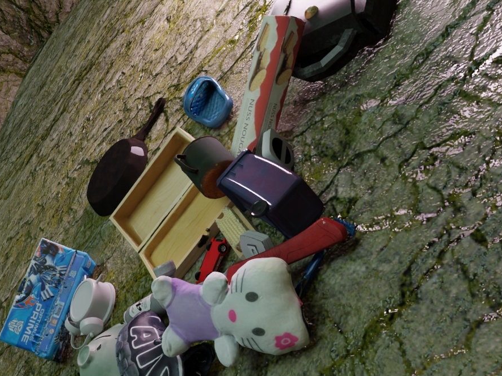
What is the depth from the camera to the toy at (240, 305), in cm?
71.0
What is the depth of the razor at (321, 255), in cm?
71.4
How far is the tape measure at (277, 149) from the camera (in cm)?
86.2
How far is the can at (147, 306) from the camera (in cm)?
95.4
